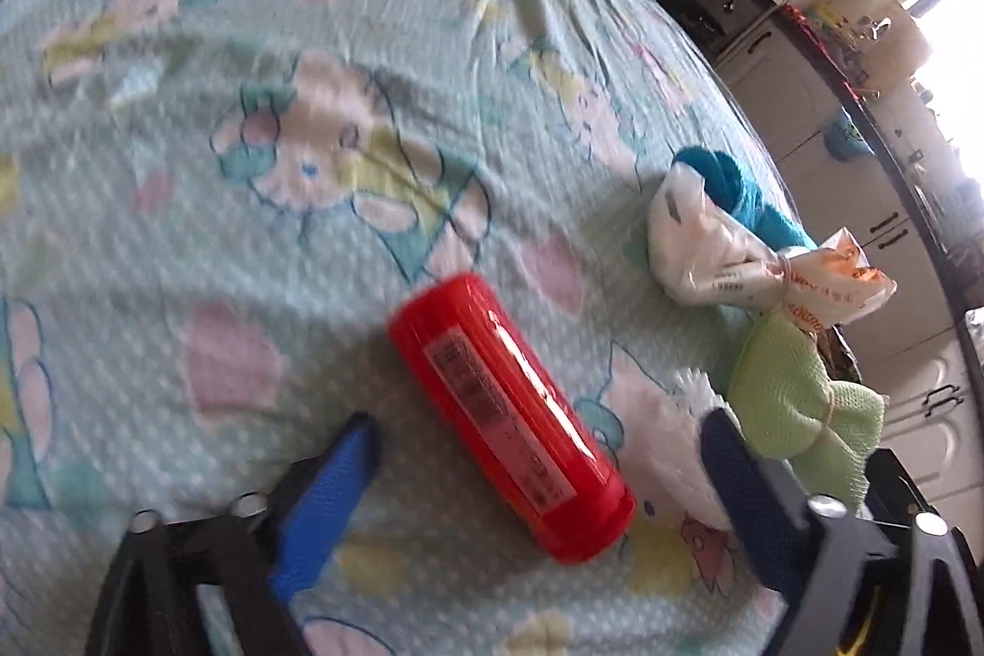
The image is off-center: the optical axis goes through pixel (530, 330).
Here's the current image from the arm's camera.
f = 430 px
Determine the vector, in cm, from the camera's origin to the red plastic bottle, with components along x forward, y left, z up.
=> [11.0, 2.0, -0.8]
